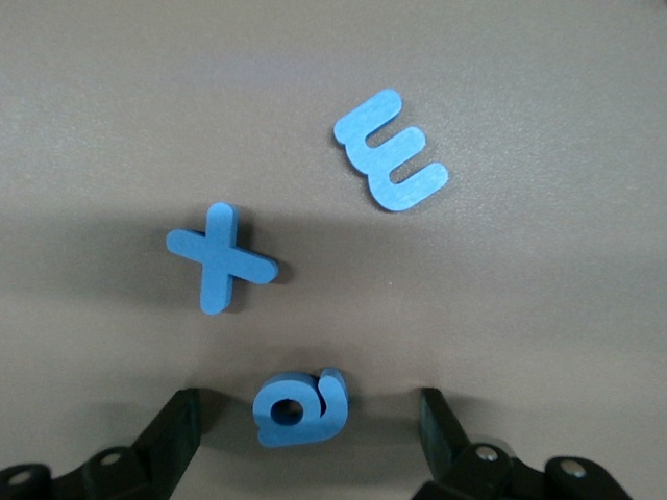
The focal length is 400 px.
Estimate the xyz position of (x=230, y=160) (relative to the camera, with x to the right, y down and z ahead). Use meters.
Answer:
(-0.035, -0.031, 0.136)

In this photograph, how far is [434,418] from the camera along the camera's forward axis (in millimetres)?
127

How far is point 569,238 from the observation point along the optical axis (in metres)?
0.135

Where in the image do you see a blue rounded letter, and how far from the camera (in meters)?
[300,409], 0.145 meters

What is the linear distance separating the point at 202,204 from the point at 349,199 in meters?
0.050

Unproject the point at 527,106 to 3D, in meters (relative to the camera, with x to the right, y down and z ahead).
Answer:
(0.063, -0.048, 0.132)

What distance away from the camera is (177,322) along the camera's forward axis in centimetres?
14.3

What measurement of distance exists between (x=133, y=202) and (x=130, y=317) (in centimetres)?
4.1

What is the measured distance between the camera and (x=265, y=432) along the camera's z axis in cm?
13.8

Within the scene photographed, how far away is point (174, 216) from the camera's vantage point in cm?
13.9

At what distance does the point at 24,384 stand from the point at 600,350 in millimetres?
207

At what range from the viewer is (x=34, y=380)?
0.146m

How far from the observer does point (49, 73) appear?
135 mm

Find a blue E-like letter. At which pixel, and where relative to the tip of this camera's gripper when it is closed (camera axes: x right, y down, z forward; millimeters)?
(394, 151), offset (30, -92, -35)

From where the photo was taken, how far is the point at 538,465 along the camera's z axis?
14.4 centimetres

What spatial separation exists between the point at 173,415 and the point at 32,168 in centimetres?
9.8
